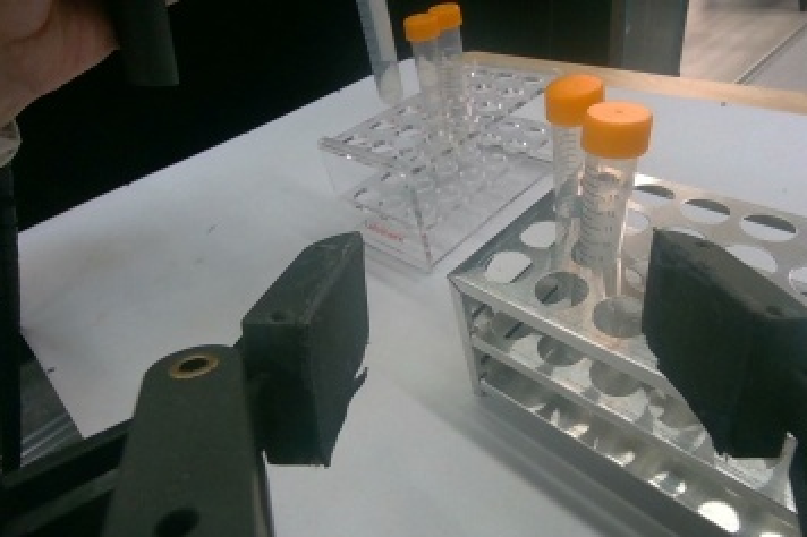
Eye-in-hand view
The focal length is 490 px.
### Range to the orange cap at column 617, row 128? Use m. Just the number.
0.146

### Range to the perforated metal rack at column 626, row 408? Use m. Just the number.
0.169

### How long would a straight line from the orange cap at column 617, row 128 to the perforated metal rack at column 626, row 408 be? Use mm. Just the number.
93

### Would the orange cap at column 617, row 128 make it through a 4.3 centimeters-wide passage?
yep

